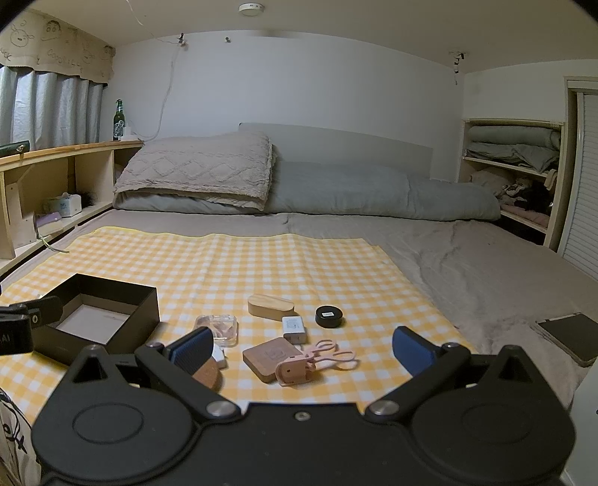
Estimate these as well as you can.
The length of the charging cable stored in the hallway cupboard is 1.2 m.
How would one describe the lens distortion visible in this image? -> The image shows a wide-angle, fisheye-like distortion, with straight lines appearing curved and dark corners at the top.
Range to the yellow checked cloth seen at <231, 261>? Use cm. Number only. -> 71.2
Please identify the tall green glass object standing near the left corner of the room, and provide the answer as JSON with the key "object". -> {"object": "bottle"}
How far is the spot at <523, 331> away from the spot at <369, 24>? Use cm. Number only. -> 144.5
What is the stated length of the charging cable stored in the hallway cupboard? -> The stated length of the charging cable is 1.2 m.
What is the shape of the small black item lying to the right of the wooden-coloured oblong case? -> The small black item is round, like a short disc.
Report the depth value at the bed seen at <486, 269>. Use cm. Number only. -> 76.1
